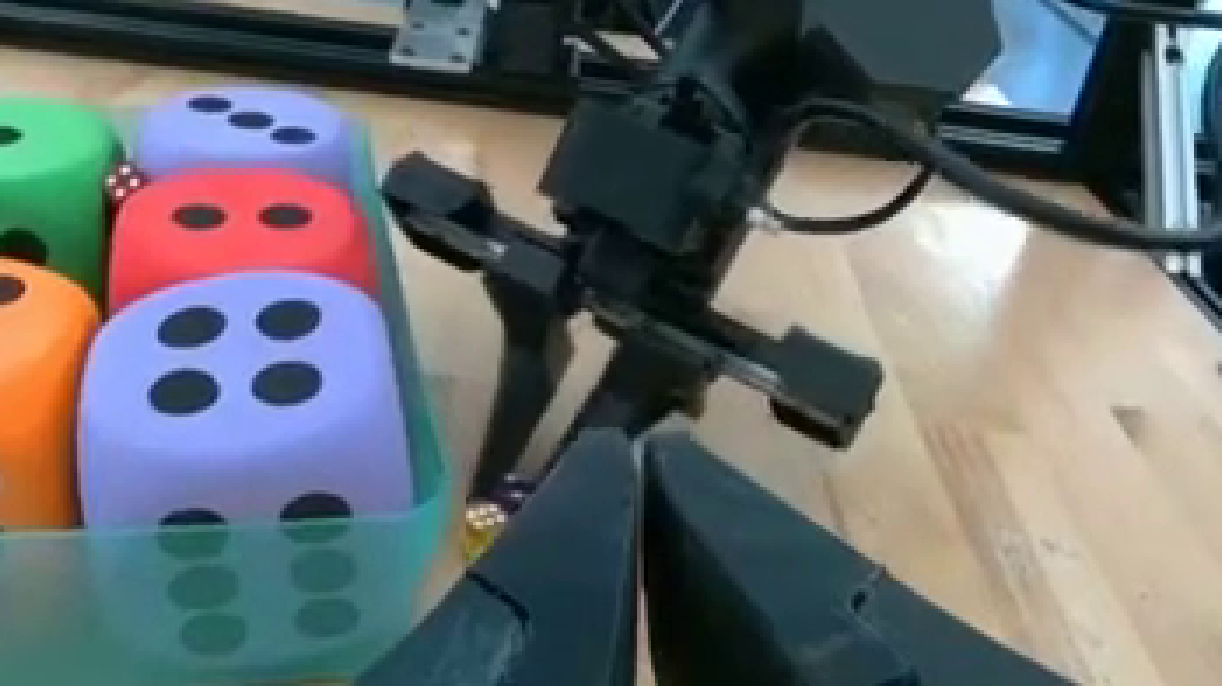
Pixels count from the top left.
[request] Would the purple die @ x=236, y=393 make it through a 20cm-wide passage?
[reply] Yes.
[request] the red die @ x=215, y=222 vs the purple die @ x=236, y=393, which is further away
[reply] The red die.
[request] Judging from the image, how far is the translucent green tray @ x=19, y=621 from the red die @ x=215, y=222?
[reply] About 13.5cm.
